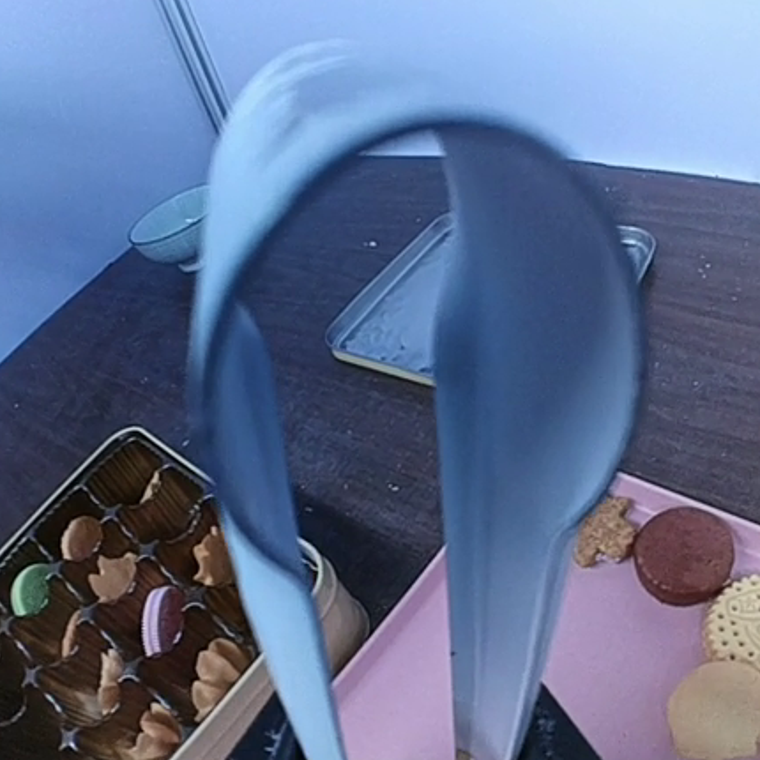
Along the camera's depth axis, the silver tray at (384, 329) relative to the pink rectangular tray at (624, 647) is farther.
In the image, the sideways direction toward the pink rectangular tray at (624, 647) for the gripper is right.
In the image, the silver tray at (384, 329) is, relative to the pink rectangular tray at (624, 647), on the left.
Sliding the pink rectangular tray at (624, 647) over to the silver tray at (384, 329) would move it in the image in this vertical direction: up.
